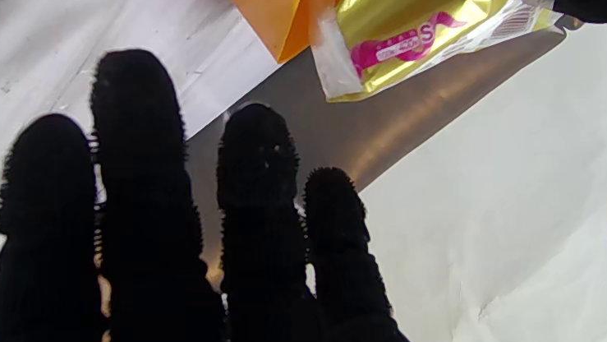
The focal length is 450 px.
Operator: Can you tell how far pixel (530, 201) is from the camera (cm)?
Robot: Roughly 55 centimetres.
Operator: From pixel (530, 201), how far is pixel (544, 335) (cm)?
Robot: 15 centimetres or so.
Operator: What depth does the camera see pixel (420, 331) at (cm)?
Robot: I'd say 53 centimetres.
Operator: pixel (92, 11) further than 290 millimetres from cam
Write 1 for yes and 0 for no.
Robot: 0
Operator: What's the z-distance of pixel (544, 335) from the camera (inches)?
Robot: It's 21 inches away.
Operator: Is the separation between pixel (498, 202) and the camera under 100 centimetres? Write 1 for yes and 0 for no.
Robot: 1
